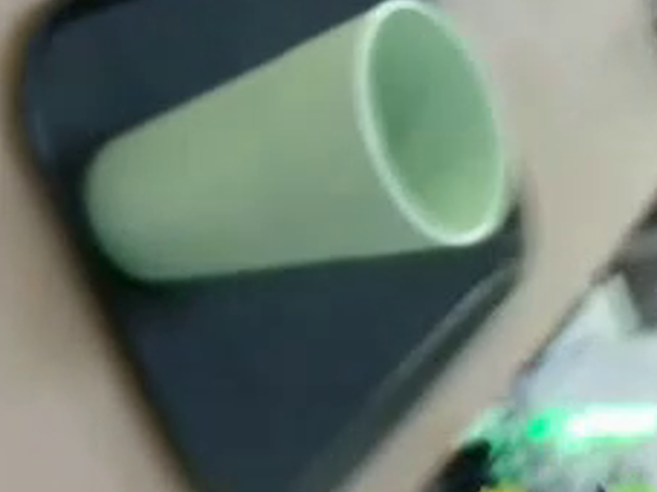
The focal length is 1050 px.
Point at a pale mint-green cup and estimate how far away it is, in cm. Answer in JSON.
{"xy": [357, 146], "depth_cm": 32.3}
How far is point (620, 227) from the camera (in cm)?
79.7
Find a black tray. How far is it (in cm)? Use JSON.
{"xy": [279, 374], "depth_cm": 49.4}
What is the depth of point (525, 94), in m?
0.74
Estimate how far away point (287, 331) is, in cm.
50.6
